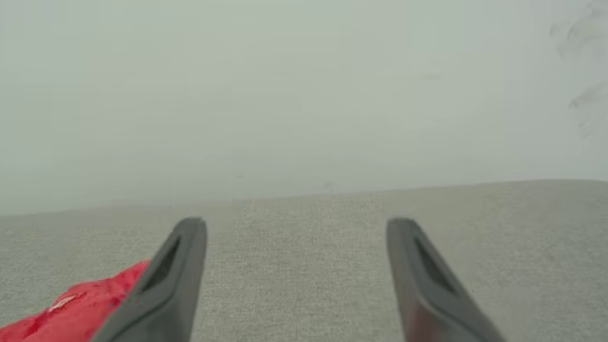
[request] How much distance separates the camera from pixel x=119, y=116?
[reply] Looks like 25.2 inches.
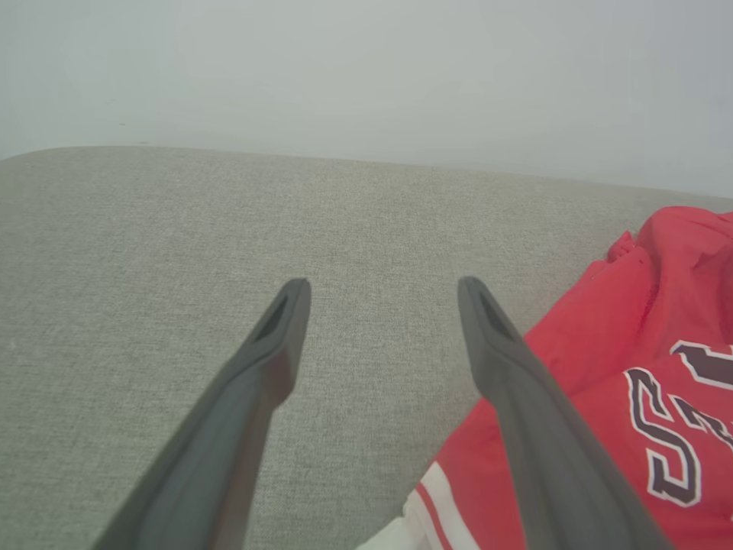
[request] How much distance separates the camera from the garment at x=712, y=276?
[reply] Looks like 10.0 inches.
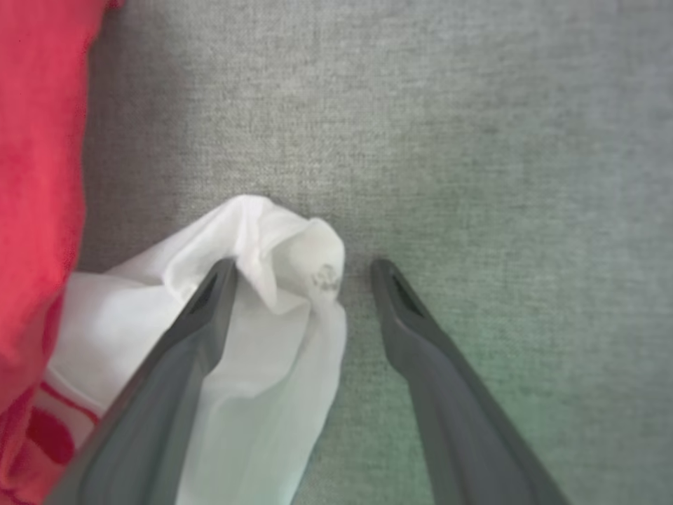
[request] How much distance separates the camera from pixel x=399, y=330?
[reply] Looks like 3.4 inches.
